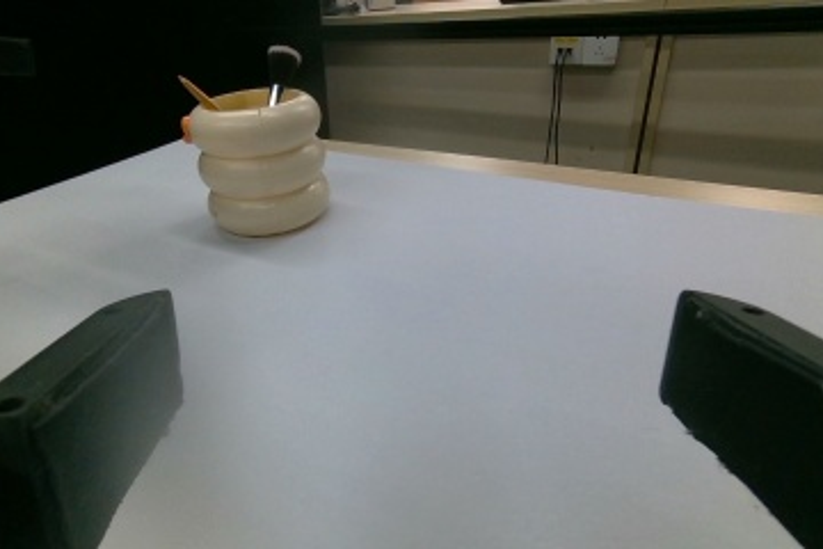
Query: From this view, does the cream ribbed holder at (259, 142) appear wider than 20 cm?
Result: No.
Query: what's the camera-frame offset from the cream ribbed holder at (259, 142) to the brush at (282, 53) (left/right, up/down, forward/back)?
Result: 0.7 cm right, 8.6 cm up, 4.9 cm forward.
